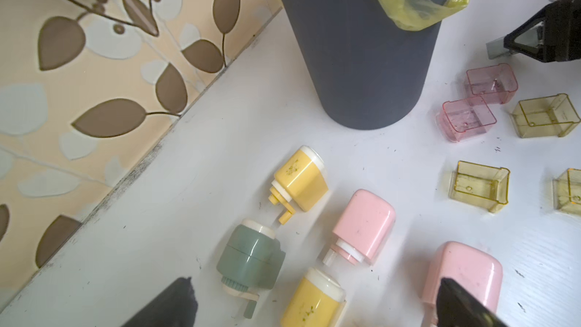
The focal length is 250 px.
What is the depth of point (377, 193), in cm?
36.5
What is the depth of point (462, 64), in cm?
43.7
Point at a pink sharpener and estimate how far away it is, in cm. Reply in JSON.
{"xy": [365, 222], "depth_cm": 27.5}
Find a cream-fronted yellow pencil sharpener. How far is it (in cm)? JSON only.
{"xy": [300, 185], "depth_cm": 32.0}
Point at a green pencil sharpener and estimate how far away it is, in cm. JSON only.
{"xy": [251, 260], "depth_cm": 28.6}
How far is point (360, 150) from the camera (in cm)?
40.5
